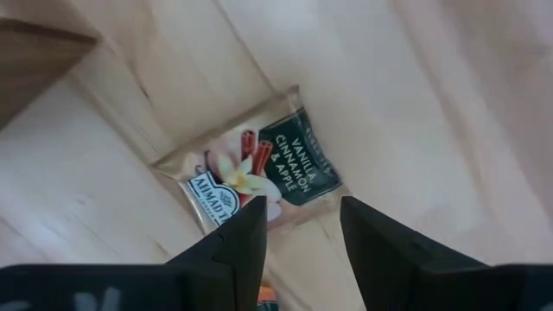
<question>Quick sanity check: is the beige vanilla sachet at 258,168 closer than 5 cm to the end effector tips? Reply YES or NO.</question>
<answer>YES</answer>
